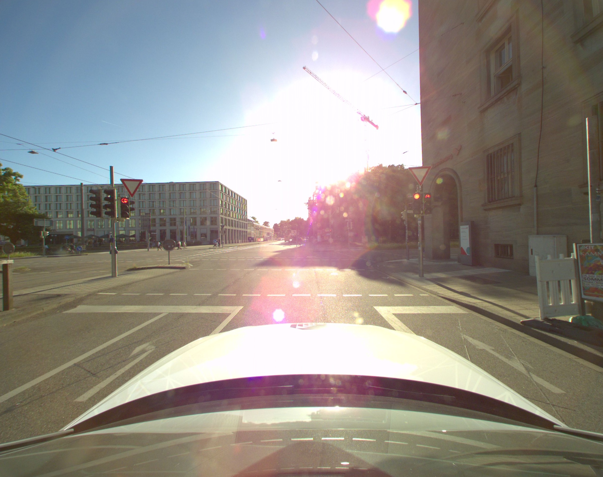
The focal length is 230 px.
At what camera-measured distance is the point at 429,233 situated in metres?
13.9

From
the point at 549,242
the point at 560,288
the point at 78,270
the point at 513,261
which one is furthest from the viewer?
the point at 78,270

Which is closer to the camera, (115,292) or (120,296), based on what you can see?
(120,296)

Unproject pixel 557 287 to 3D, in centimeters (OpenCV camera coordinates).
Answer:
(412, 82, 370)

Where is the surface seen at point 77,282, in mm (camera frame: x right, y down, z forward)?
(-8343, 1622, 8257)

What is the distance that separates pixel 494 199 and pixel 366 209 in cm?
3285

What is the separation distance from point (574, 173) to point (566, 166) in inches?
12.8

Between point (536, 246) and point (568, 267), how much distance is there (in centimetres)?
439

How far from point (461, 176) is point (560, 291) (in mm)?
8834

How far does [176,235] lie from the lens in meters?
76.3

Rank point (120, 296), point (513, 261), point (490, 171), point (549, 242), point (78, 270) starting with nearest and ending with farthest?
point (120, 296)
point (549, 242)
point (513, 261)
point (490, 171)
point (78, 270)

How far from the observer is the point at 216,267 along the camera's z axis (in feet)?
39.7

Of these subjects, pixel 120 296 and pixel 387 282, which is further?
pixel 387 282

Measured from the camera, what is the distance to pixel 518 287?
19.2ft

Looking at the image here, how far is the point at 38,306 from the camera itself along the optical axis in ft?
16.5

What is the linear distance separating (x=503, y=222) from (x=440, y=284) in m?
4.20

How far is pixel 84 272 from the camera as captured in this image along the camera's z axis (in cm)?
1151

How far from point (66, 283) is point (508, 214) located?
1646 cm

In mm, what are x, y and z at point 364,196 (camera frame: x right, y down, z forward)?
(11017, -7515, 42337)

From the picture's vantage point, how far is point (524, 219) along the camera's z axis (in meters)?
7.77

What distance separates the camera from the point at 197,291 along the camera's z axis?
22.0ft

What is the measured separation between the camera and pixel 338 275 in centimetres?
964

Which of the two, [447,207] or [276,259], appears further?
[276,259]
